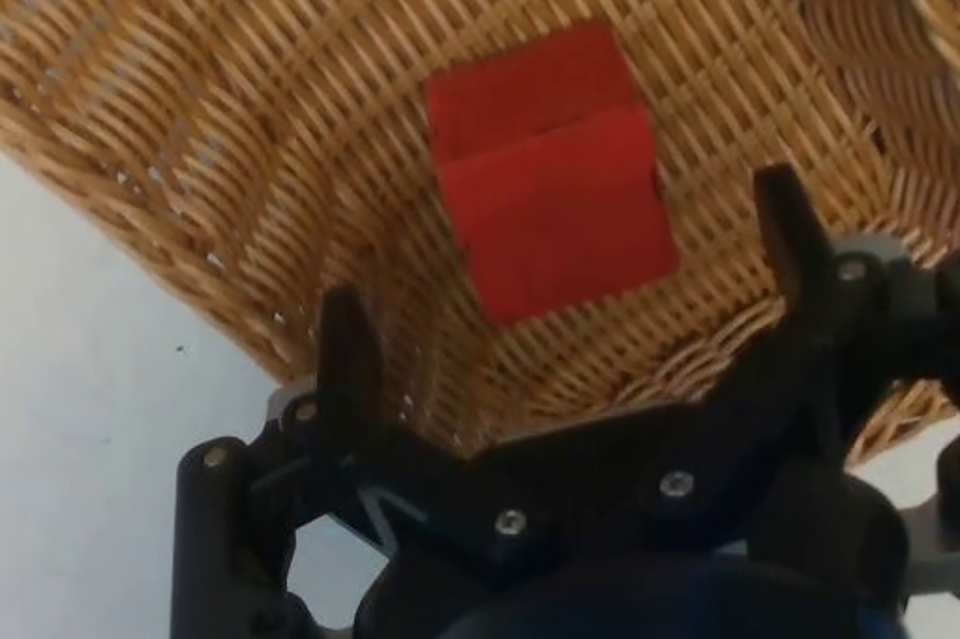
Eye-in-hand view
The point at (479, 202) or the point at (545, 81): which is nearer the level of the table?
The point at (545, 81).
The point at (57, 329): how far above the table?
About 0 mm.
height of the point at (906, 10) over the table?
About 56 mm.
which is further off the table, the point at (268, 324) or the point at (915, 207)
The point at (268, 324).
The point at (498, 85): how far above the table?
About 33 mm.
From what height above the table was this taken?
About 303 mm.
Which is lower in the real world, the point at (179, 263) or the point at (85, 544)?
The point at (85, 544).
